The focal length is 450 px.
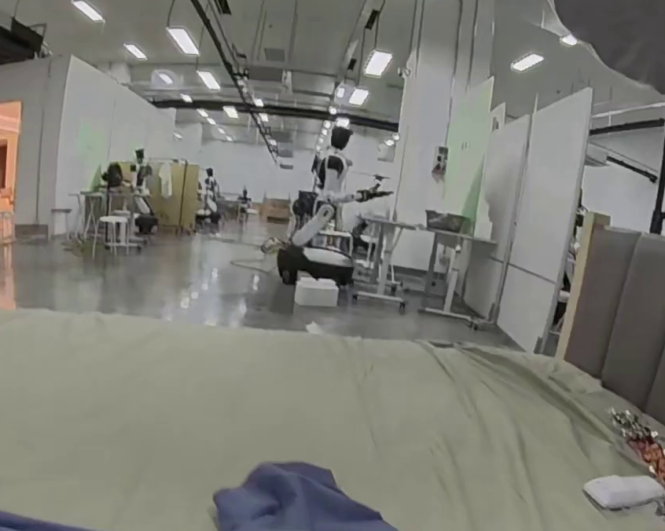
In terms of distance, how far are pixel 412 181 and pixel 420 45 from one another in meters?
1.923

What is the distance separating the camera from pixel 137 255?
493.8 centimetres

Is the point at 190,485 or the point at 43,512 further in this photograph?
the point at 190,485

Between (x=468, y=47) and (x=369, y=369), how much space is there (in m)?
6.139

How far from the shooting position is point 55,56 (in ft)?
18.785

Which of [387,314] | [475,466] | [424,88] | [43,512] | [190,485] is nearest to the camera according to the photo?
[43,512]

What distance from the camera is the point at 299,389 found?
0.640m

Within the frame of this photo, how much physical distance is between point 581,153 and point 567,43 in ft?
18.210

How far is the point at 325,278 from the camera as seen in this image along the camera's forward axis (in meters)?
3.890

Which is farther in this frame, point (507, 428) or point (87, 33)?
point (87, 33)

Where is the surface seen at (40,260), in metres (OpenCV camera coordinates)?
(-3.222, -0.218, 4.331)

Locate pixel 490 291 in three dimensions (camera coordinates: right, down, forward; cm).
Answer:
(129.6, 17.7, 356.2)

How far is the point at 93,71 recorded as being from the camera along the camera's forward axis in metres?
6.348

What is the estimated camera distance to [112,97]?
688.3 centimetres

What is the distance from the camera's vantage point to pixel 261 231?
22.390 ft

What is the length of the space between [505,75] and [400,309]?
5157 mm

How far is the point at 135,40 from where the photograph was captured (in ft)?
22.259

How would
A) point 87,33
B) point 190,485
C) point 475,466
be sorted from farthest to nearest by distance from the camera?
point 87,33
point 475,466
point 190,485

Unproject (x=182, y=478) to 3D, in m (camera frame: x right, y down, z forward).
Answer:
(-0.146, 0.202, 0.380)

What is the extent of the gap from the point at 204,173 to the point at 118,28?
3.079 metres

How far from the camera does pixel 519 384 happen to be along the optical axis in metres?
0.777

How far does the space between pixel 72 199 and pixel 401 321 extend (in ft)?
17.994

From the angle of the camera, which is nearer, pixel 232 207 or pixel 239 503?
pixel 239 503
